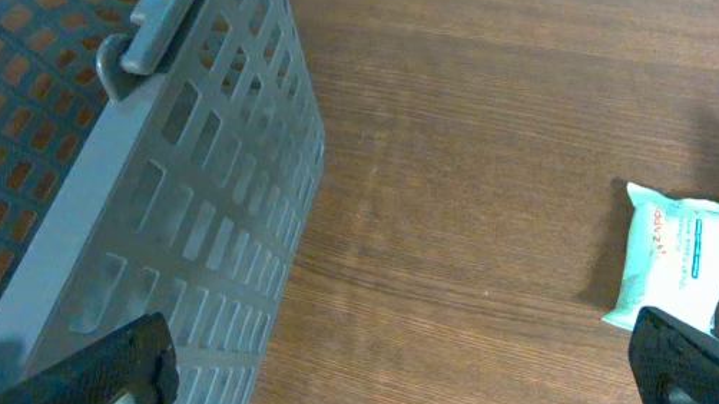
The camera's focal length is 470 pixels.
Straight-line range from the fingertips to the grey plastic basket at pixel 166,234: 12 cm.
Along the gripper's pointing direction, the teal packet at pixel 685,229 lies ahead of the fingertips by 21 cm.
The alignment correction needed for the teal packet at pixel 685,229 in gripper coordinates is 21 cm to the right and 11 cm down.
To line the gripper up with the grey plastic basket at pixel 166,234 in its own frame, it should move 9 cm to the left and 3 cm down.
